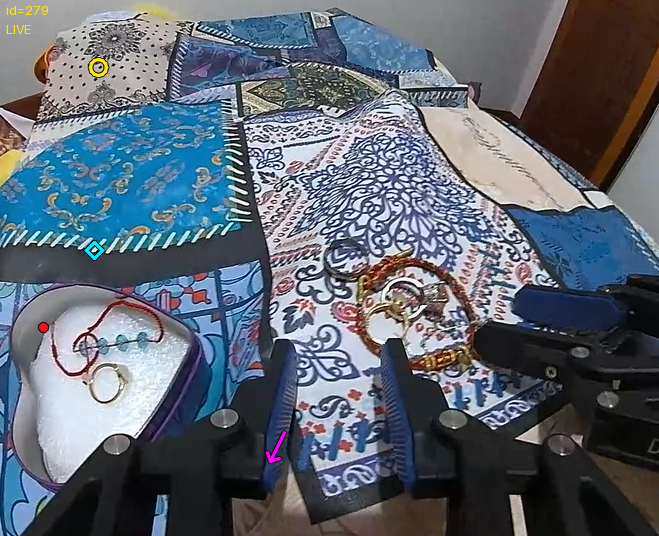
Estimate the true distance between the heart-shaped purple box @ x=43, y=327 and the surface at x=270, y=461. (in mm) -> 148 millimeters
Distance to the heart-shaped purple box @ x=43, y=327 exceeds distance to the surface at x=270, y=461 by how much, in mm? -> 68 millimeters
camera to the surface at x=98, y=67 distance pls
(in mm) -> 412 millimeters
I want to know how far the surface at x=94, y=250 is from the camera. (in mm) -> 203 millimeters
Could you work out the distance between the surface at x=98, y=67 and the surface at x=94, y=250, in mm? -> 416 millimeters
